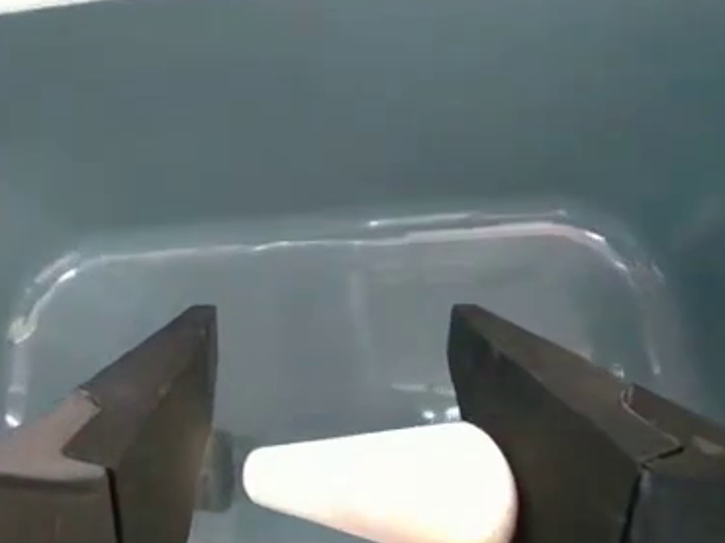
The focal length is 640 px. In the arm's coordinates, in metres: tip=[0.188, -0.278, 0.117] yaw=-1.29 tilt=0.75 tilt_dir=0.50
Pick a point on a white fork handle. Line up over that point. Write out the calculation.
White fork handle: pixel (381, 487)
Where the gripper would land: (388, 406)
Offset right in the image ≈ 0.005 m
Offset up in the image ≈ -0.023 m
Image right, in the arm's axes = (cos(yaw), sin(yaw)) = (cos(-1.29), sin(-1.29)) = (0.277, -0.961)
Image up, in the arm's axes = (-sin(yaw), cos(yaw)) = (0.961, 0.277)
Move = offset right × image right + offset up × image up = 0.005 × (0.277, -0.961) + (-0.023) × (0.961, 0.277) = (-0.021, -0.011) m
New position = tip + move = (0.188, -0.278) + (-0.021, -0.011) = (0.167, -0.289) m
Distance to move = √((-0.021)² + (-0.011)²) = 0.024 m
Already lined up (within 0.02 m)? 0.024 ≥ 0.02, so no
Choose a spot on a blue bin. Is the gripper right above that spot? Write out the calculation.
Blue bin: pixel (312, 138)
Where the gripper would land: (388, 406)
Offset right in the image ≈ -0.017 m
Offset up in the image ≈ 0.072 m
Image right, in the arm's axes = (cos(yaw), sin(yaw)) = (cos(-1.29), sin(-1.29)) = (0.277, -0.961)
Image up, in the arm's axes = (-sin(yaw), cos(yaw)) = (0.961, 0.277)
Move = offset right × image right + offset up × image up = -0.017 × (0.277, -0.961) + 0.072 × (0.961, 0.277) = (0.064, 0.036) m
New position = tip + move = (0.188, -0.278) + (0.064, 0.036) = (0.252, -0.242) m
Distance to move = √(0.064² + 0.036²) = 0.073 m
Lined up (within 0.02 m)? 0.073 ≥ 0.02, so no
